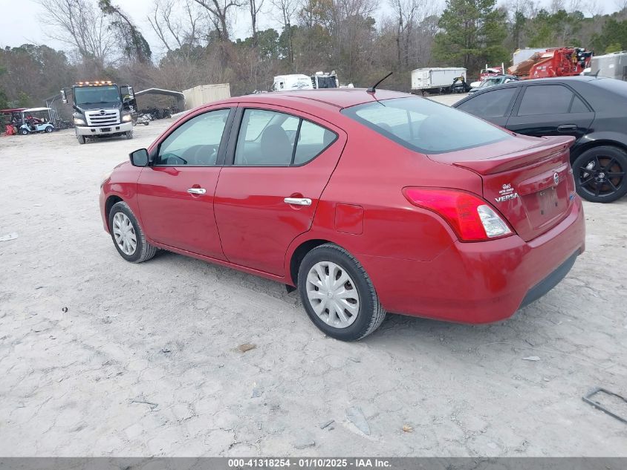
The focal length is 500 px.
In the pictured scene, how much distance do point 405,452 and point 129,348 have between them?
86.0 inches

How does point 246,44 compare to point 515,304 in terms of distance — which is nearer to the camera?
point 515,304

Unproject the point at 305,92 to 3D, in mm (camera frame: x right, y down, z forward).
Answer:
(-65, -1180, 4137)

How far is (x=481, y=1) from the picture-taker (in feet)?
198

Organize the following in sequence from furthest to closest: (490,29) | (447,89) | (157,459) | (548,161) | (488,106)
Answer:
(490,29) > (447,89) > (488,106) > (548,161) > (157,459)

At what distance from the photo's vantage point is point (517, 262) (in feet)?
9.26

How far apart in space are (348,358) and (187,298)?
1.82 m

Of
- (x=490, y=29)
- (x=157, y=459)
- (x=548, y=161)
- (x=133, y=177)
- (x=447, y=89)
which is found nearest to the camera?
(x=157, y=459)

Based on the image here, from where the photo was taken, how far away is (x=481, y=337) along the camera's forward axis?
3.52m

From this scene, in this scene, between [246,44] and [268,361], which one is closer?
[268,361]

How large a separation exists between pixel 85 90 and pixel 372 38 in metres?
48.1

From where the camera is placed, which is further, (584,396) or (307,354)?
(307,354)

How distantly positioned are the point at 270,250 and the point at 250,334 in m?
0.65

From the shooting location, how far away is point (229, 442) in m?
2.65

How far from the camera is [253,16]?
60.9m

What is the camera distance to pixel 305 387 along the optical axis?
3.09 metres

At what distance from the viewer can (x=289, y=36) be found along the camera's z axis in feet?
205

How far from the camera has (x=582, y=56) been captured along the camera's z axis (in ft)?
83.9

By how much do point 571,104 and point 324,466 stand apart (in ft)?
19.6

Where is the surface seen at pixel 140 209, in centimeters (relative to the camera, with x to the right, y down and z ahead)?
(-172, -25, 498)

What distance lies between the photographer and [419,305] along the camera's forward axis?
3.05 m

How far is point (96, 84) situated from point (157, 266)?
20756 mm

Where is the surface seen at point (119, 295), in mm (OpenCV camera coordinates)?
(-1822, 572, 4690)
